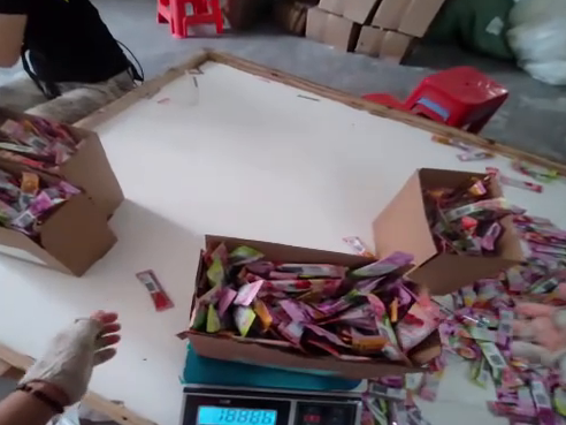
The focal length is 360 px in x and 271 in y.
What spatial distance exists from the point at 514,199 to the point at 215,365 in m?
0.952

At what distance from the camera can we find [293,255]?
0.396 m

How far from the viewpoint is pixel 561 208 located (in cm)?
103.4

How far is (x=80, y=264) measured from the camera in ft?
2.087

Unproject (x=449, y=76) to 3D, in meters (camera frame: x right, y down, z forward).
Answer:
(0.653, -0.693, 1.659)

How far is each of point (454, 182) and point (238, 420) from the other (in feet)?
2.181

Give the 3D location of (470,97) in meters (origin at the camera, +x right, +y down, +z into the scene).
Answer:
(0.703, -0.557, 1.573)

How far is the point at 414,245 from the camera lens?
61.6 cm

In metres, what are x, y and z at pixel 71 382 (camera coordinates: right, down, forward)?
(-0.207, 0.220, 0.304)

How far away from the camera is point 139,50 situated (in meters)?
2.252

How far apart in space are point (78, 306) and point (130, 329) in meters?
0.108

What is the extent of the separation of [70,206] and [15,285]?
0.259 meters

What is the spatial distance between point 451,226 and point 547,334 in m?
0.430

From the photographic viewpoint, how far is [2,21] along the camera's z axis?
0.846 metres

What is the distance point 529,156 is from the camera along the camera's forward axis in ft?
3.766

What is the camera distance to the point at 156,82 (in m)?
1.121

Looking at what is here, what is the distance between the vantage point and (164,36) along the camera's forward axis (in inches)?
97.43
